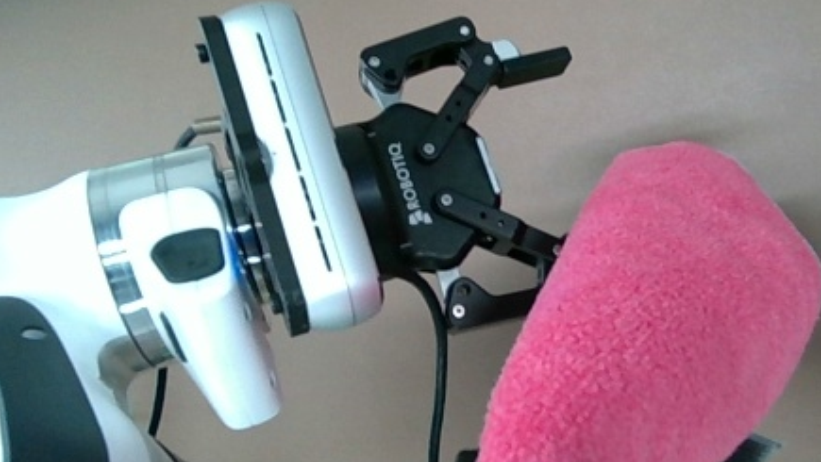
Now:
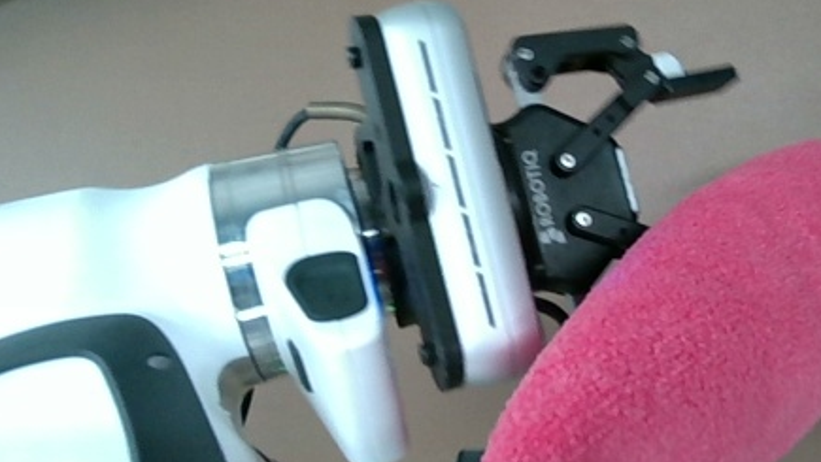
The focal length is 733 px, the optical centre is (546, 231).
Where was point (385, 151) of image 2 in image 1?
moved
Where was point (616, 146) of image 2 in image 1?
moved
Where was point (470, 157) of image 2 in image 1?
moved
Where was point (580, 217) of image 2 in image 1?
moved
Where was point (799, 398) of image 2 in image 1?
moved
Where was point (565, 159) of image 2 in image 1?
moved
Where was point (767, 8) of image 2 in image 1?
out of view
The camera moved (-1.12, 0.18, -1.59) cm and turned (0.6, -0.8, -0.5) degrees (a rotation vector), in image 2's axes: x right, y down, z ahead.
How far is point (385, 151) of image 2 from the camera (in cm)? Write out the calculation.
Match in image 1: it moved, so can't triangulate
Estimated depth: about 26.1 cm
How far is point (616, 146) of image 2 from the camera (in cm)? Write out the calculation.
Match in image 1: it moved, so can't triangulate
Estimated depth: about 29.1 cm
